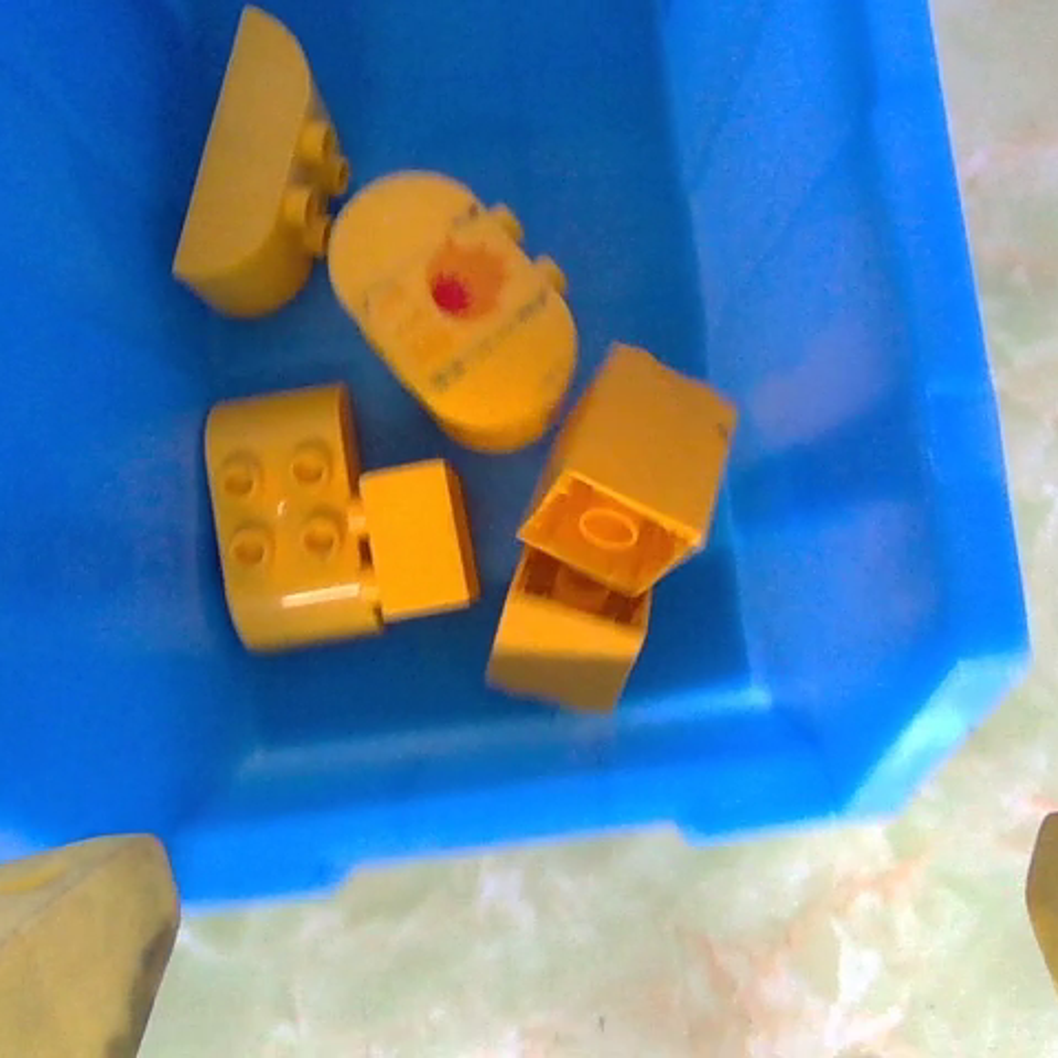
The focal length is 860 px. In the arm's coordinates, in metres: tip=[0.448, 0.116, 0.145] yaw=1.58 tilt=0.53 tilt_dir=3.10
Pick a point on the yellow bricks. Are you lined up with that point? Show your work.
Yellow bricks: at (289, 519)
Going straight down, the gripper lands at: (585, 744)
Offset right in the image ≈ -0.067 m
Offset up in the image ≈ 0.051 m
Image right, in the arm's axes = (cos(yaw), sin(yaw)) = (cos(1.58), sin(1.58)) = (-0.009, 1.000)
Image up, in the arm's axes = (-sin(yaw), cos(yaw)) = (-1.000, -0.009)
Move = offset right × image right + offset up × image up = -0.067 × (-0.009, 1.000) + 0.051 × (-1.000, -0.009) = (-0.050, -0.067) m
New position = tip + move = (0.448, 0.116) + (-0.050, -0.067) = (0.398, 0.049) m
Distance to move = √((-0.050)² + (-0.067)²) = 0.084 m
Lined up (within 0.02 m)? 0.084 ≥ 0.02, so no
